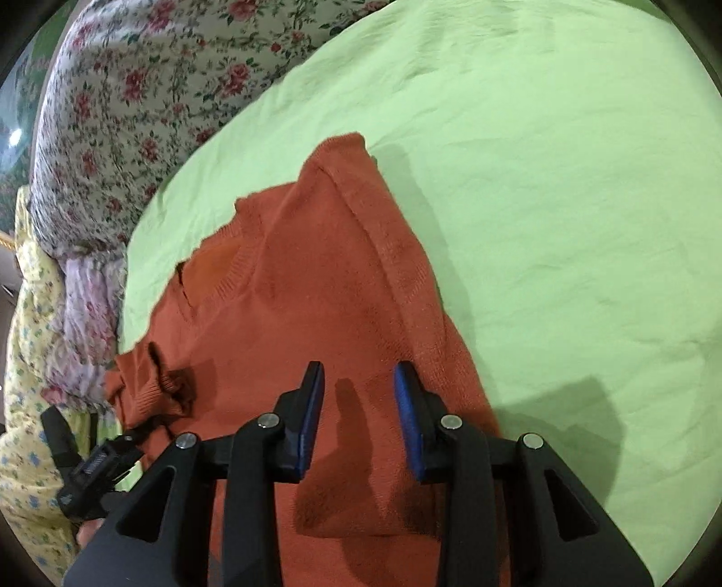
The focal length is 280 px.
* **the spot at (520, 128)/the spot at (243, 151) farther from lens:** The spot at (243, 151)
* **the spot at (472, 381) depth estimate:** 9.7 cm
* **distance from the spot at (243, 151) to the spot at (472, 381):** 28.9 cm
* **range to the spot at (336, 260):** 14.4 cm
